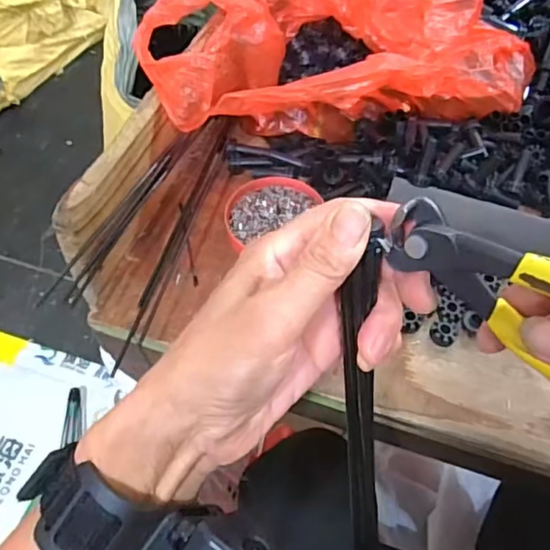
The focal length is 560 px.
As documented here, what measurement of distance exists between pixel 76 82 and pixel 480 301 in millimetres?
1788

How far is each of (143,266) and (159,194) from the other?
73 mm

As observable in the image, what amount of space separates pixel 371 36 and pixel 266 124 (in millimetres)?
118

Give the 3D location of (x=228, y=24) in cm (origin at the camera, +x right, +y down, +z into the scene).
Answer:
(-3.5, -19.0, 41.5)

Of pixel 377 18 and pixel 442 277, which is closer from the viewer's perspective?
pixel 442 277

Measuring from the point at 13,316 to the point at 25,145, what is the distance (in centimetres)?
57.8

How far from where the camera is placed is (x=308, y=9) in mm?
479

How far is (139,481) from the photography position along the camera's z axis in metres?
0.233

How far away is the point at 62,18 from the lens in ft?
5.480

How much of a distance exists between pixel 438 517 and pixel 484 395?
0.641 meters

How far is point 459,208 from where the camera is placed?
428 mm

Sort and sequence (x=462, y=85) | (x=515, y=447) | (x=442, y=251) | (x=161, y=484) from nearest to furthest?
(x=442, y=251), (x=161, y=484), (x=515, y=447), (x=462, y=85)

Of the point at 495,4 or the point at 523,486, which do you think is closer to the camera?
the point at 523,486

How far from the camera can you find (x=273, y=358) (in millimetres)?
214

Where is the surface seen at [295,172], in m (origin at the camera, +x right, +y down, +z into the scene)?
(0.018, -0.089, 0.478)

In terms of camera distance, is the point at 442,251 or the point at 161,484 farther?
the point at 161,484

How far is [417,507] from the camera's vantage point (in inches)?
38.01

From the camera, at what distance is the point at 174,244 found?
1.459 feet

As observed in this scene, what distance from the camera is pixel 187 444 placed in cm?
23.3

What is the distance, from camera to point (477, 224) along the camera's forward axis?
428 mm

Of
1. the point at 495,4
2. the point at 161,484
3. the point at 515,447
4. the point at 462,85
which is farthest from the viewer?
the point at 495,4

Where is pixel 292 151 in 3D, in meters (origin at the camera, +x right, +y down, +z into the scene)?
(0.016, -0.109, 0.487)

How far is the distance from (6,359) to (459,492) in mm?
938
